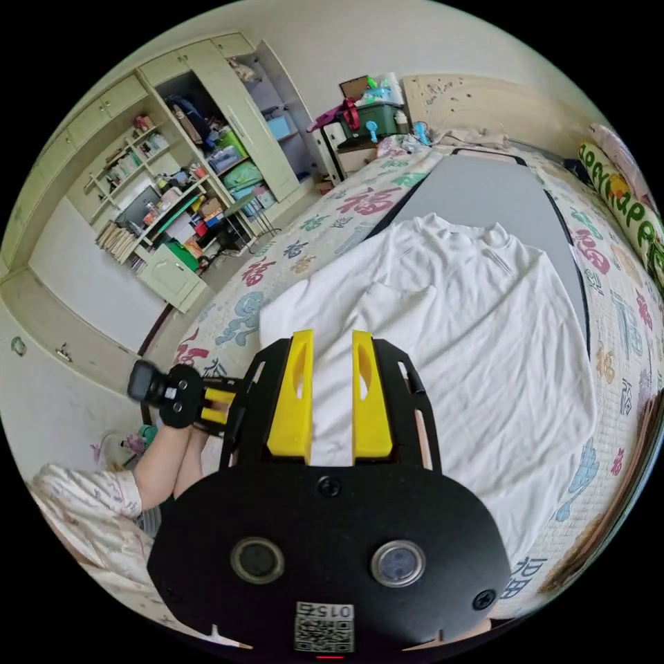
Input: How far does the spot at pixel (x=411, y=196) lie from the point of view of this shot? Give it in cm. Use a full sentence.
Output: From where the picture was taken, the spot at pixel (x=411, y=196) is about 54.7 cm away.
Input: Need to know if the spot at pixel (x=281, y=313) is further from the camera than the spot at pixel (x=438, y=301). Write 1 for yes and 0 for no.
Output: 1
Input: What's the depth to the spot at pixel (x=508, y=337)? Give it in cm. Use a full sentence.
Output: The spot at pixel (x=508, y=337) lies at roughly 22.5 cm from the camera.
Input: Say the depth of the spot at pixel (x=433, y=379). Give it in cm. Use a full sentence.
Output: In camera coordinates, the spot at pixel (x=433, y=379) has a depth of 24.6 cm.
